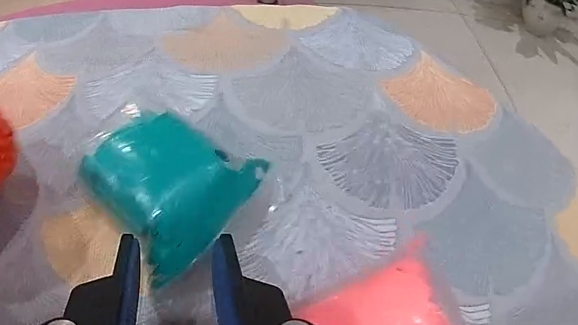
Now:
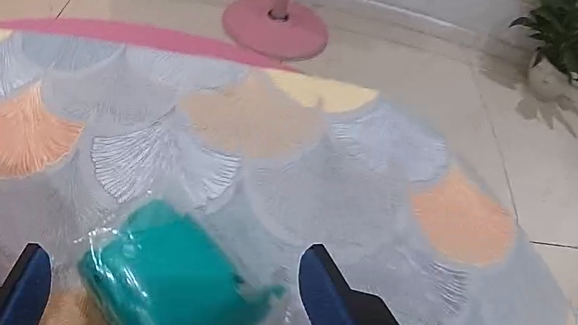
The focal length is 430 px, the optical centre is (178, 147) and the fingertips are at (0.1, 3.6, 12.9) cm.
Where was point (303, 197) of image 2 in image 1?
[279, 95]
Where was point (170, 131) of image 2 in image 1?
[152, 66]
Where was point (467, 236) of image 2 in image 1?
[446, 109]
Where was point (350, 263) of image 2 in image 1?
[334, 143]
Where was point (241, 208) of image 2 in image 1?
[224, 114]
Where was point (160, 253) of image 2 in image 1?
[149, 144]
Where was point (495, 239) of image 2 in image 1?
[477, 110]
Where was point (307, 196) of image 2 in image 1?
[282, 94]
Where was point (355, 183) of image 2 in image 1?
[327, 79]
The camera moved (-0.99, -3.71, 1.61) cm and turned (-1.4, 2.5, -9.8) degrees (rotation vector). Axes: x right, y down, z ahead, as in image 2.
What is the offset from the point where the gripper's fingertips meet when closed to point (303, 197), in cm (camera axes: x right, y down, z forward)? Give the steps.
Match in image 1: (279, 95)
Lens distortion: small
Corrected for the turn = (279, 95) rotated by (1.4, -2.5, 9.8) degrees = (268, 101)
Shift in y = 101 - 197 = -96 px
Pixels from centre = 101 - 147 = -46 px
Depth = (focal length * move down - pixels from centre * move ahead) / shift = (430 * (-3.71) - (-46) * 1.61) / (-96) = (-1595.3 - (-74.06)) / (-96) = -1521.24 / (-96) = 15.8 cm
Right of the camera ~ 4.8 cm
Down from the camera ~ 1.9 cm
Offset = (right, down, depth) - fingertips = (4.8, 1.9, 15.8) - (0.1, 3.6, 12.9) = (4.7, -1.7, 2.9) cm
Between the fingers? no
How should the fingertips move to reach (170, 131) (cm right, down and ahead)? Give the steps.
Match in image 1: (152, 66)
Lens distortion: small
Corrected for the turn = (152, 66) rotated by (1.4, -2.5, 9.8) degrees = (148, 50)
Shift in y = 50 - 131 = -81 px
Pixels from centre = 50 - 147 = -97 px
Depth = (focal length * move down - pixels from centre * move ahead) / shift = (430 * (-3.71) - (-97) * 1.61) / (-81) = (-1595.3 - (-156.17)) / (-81) = -1439.13 / (-81) = 17.8 cm
Right of the camera = (x - centre x) * depth / focal length = (170 - 178) * 17.8 / 430 = -0.3 cm
Down from the camera = (y - centre y) * depth / focal length = (131 - 147) * 17.8 / 430 = -0.7 cm
Offset = (right, down, depth) - fingertips = (-0.3, -0.7, 17.8) - (0.1, 3.6, 12.9) = (-0.4, -4.3, 4.9) cm
Between the fingers? no
